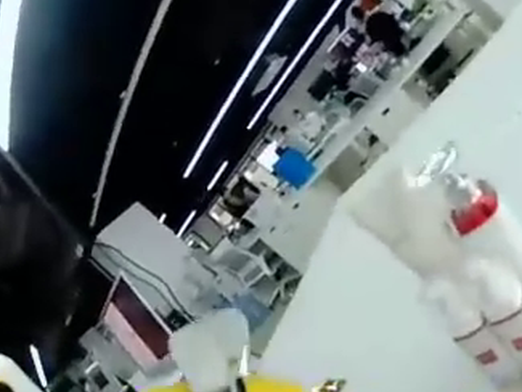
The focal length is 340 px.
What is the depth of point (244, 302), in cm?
368.6
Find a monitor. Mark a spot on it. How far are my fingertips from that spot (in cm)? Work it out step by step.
Where the fingertips would meet: pixel (250, 366), depth: about 12.8 cm
Monitor: pixel (130, 318), depth: about 81.1 cm
Ahead = object depth - fingertip depth = 81.1 - 12.8 = 68.3 cm
Right of the fingertips: about -24.3 cm
Down from the fingertips: about 17.2 cm
Straight-line distance = sqrt(ahead^2 + right^2 + down^2) = sqrt(68.3^2 + (-24.3)^2 + 17.2^2) = 74.5 cm
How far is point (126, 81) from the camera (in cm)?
291.5
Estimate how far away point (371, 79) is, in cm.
315.0
